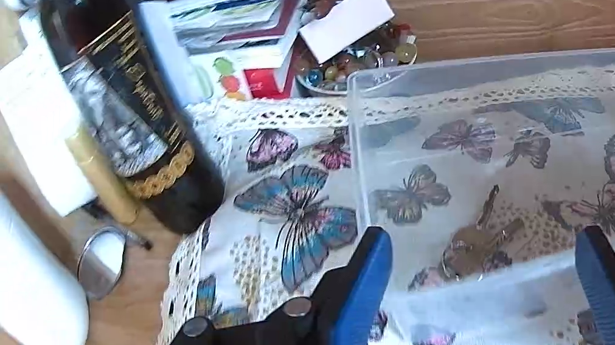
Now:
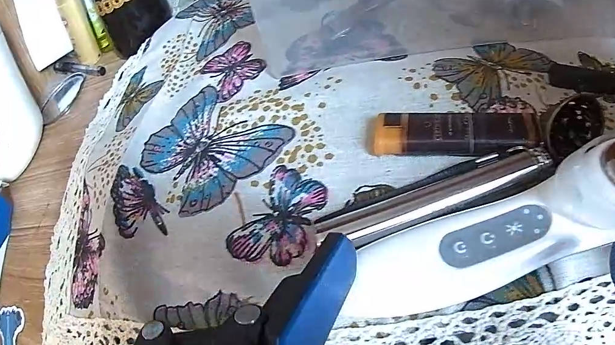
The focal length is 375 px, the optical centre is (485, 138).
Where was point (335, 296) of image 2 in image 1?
out of view
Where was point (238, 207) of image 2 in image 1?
out of view
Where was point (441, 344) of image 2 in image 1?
out of view
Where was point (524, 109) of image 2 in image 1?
out of view
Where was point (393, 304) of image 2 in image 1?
out of view
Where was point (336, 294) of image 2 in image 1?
out of view
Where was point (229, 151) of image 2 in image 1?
out of view
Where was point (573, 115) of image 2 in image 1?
out of view
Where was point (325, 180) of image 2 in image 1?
out of view
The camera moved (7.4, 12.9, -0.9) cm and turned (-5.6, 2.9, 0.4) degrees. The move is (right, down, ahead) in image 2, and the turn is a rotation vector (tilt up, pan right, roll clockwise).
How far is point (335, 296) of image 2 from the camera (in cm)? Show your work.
In image 1: out of view, so can't triangulate
Depth ≈ 9.2 cm
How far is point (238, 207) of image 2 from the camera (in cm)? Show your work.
In image 1: out of view, so can't triangulate
Depth ≈ 13.9 cm
